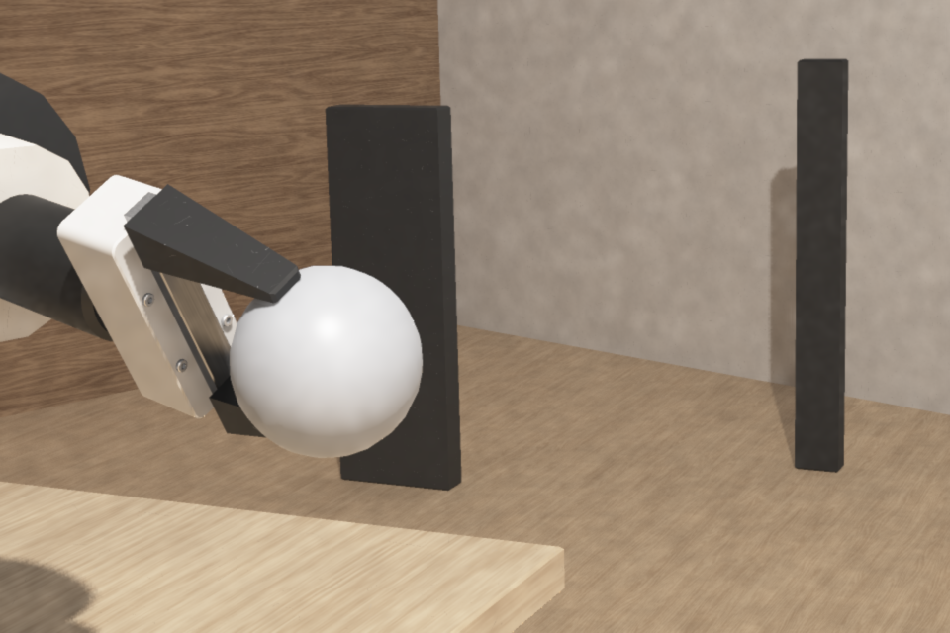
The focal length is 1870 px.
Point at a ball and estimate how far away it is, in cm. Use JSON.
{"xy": [327, 363], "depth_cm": 61.6}
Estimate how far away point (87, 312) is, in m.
0.696
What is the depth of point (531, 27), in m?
4.623
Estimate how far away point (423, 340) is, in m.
3.425
